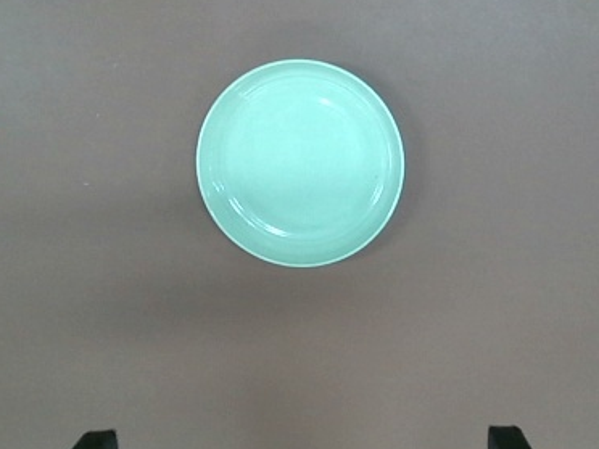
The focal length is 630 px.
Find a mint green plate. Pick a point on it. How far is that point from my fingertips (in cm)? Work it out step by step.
Where the fingertips would meet: pixel (303, 438), depth ≈ 16.4 cm
Mint green plate: pixel (300, 160), depth ≈ 61.4 cm
Forward = object depth − fingertip depth = 61.4 − 16.4 = 45.0 cm
Right of the fingertips ≈ -3.3 cm
Down from the fingertips ≈ -11.1 cm
Total distance = √(forward² + right² + down²) = √(45.0² + (-3.3)² + (-11.1)²) = 46.5 cm
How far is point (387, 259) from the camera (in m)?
0.631
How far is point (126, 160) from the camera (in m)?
0.627
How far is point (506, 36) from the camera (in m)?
0.580
